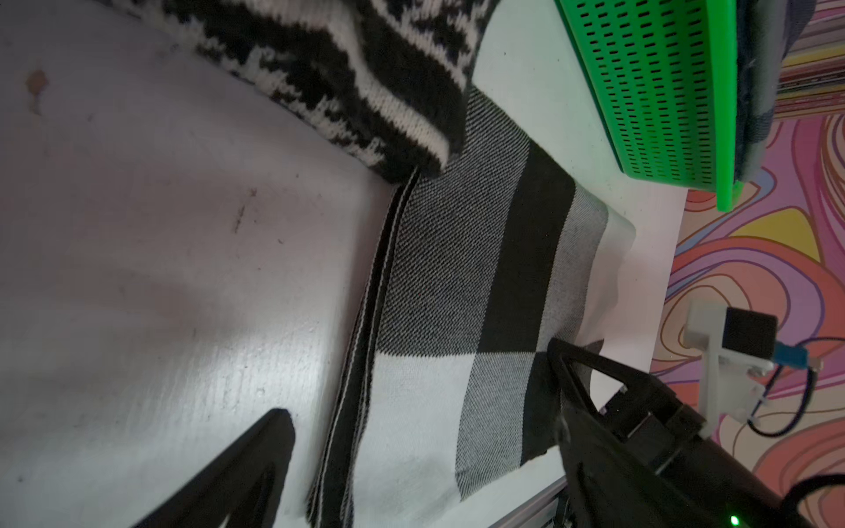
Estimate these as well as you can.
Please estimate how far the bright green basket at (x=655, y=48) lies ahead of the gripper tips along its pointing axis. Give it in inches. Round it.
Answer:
About 7 inches.
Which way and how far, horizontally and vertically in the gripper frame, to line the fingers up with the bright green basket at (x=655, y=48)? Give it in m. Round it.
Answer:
Right: 0.16 meters, up: 0.12 meters.
